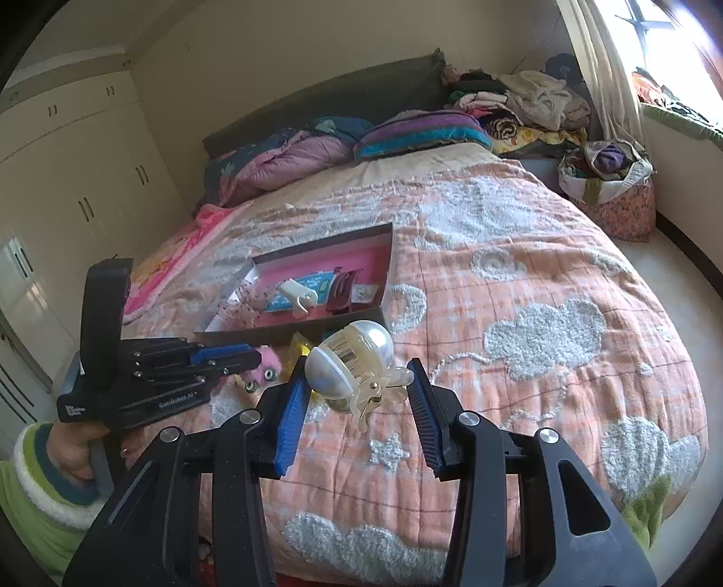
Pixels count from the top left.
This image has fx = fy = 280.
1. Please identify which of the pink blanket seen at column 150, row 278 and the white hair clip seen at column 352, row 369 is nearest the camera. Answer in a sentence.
Between the pink blanket seen at column 150, row 278 and the white hair clip seen at column 352, row 369, the lens is nearest to the white hair clip.
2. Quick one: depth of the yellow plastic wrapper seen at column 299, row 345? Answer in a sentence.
The yellow plastic wrapper seen at column 299, row 345 sits 29.8 cm from the camera.
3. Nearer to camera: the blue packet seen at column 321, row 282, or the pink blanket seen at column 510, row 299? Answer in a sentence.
Of the two, the blue packet seen at column 321, row 282 and the pink blanket seen at column 510, row 299, the one nearest the camera is the pink blanket.
